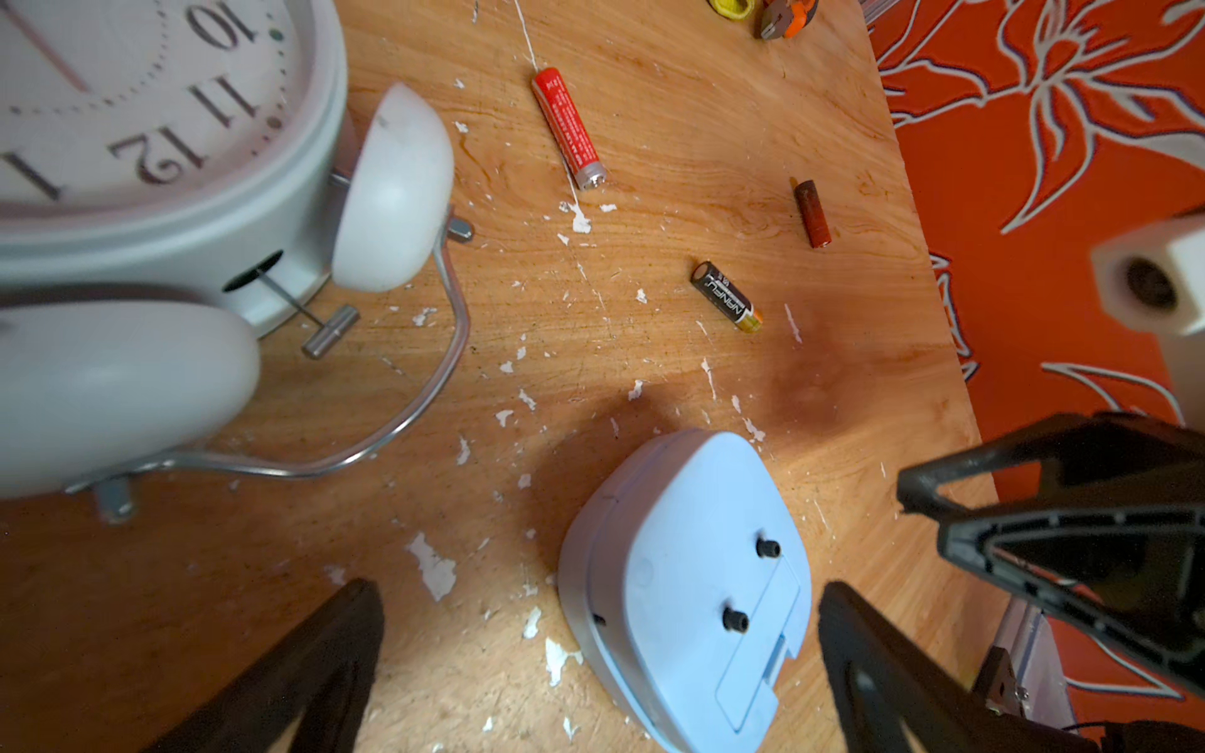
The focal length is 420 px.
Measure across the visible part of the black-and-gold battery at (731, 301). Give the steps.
Actual size ≈ 5.2 cm
Endpoints: (695, 267), (759, 328)
Size in the image = √((759 − 695)² + (328 − 267)²) = 88 px
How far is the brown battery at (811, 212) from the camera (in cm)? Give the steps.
Actual size ≈ 4.8 cm
Endpoints: (802, 183), (823, 246)
Size in the image = √((823 − 802)² + (246 − 183)²) = 66 px
Distance from the camera = focal length × actual size ÷ size in the image = 420 × 4.8 ÷ 66 = 30.5 cm
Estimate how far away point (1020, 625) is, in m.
0.455
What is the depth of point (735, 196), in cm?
27.8
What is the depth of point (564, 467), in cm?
16.1
